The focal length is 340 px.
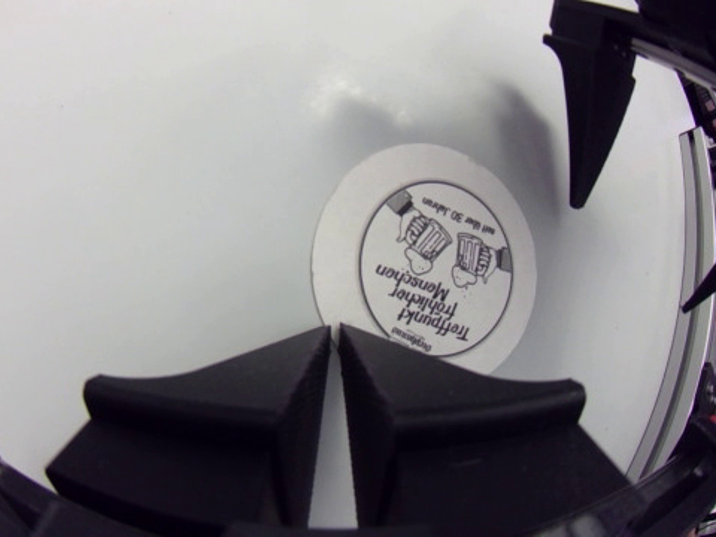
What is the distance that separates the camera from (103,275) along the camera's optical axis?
3.80 inches

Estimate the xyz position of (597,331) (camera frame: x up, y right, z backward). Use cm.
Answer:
(-3.9, 13.7, -15.6)

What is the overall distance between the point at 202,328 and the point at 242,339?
0.57 inches

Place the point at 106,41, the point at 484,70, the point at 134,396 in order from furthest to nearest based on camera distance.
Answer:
1. the point at 484,70
2. the point at 106,41
3. the point at 134,396

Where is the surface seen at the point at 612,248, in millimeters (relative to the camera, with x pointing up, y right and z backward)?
(9, 158, -166)

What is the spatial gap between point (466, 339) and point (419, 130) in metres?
0.094

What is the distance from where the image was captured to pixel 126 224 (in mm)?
100

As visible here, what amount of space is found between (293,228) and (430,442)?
0.288 ft

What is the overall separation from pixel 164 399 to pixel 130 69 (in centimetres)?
13.8

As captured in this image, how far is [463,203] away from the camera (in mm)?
135

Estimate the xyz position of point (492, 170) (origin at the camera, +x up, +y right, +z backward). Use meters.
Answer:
(0.043, 0.063, -0.143)

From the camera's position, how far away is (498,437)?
48 millimetres

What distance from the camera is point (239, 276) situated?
110mm

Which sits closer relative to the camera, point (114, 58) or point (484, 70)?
point (114, 58)

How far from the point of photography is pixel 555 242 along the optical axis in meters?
0.150

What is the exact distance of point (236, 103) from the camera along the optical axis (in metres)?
0.114

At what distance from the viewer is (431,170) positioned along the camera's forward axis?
0.133 m

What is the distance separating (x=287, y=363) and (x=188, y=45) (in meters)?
0.135

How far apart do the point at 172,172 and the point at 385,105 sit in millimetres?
90

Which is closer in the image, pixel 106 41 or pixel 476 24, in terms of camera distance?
pixel 106 41

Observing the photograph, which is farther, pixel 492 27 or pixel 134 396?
pixel 492 27

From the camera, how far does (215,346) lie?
106mm

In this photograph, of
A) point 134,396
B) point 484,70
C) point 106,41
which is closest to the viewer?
point 134,396
